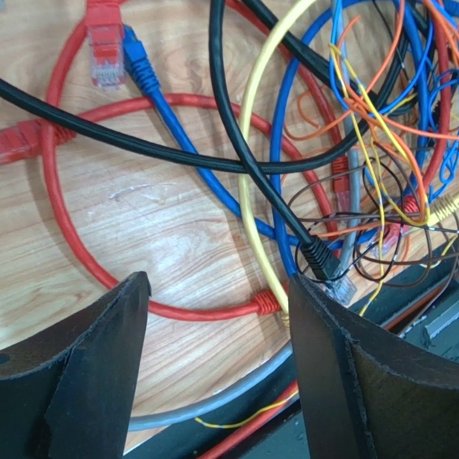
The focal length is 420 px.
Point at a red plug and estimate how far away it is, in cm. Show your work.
Position in the image: (104, 23)
Edge pixels: (91, 45), (122, 43)
Span in the image = √((122 − 91)² + (45 − 43)²) = 31 px
Physical span ≈ 1.1 cm
Distance = focal length × physical span / span in the image = 420 × 1.1 / 31 = 14.9 cm
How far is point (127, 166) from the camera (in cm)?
20.0
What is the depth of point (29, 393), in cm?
5.7
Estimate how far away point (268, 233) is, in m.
0.231
